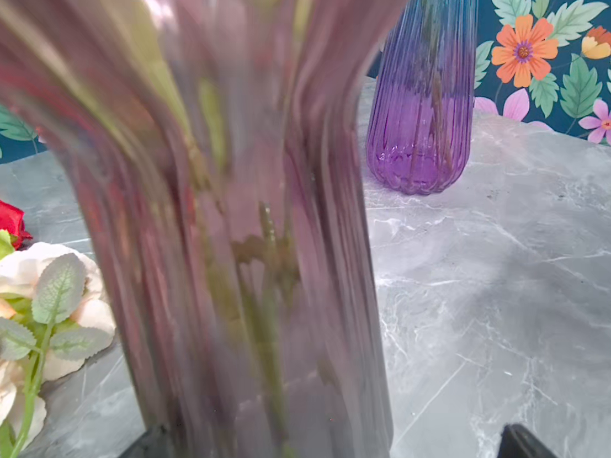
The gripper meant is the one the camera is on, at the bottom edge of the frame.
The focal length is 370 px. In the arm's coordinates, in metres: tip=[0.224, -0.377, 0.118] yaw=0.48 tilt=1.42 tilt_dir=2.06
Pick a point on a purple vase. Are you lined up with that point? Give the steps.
Purple vase: at (424, 95)
Spot straight below the gripper: below the picture
Error right in the picture ≈ 0.081 m
Error up in the picture ≈ 0.304 m
Picture right, in the arm's axes = (cos(yaw), sin(yaw)) = (cos(0.48), sin(0.48)) = (0.887, 0.462)
Picture up, in the arm's axes = (-sin(yaw), cos(yaw)) = (-0.462, 0.887)
Move = error right × picture right + error up × picture up = 0.081 × (0.887, 0.462) + 0.304 × (-0.462, 0.887) = (-0.069, 0.307) m
New position = tip + move = (0.224, -0.377) + (-0.069, 0.307) = (0.155, -0.070) m
Distance to move = √((-0.069)² + 0.307²) = 0.315 m
Lined up (within 0.02 m)? 0.315 ≥ 0.02, so no
